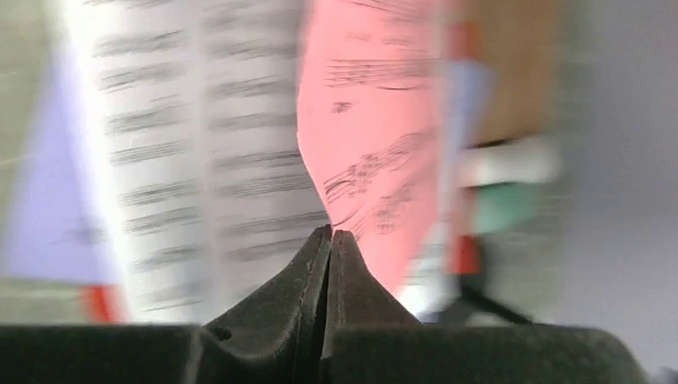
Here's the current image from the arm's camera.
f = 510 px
The point at 90,138 has a depth from the camera of 28 cm.
Seen from the camera, the point at 466,101 lies at a depth of 40 cm.
Relative to the camera, the point at 484,103 sits at a depth of 45 cm.
The estimated depth of the point at 576,209 from the camera is 62 cm.
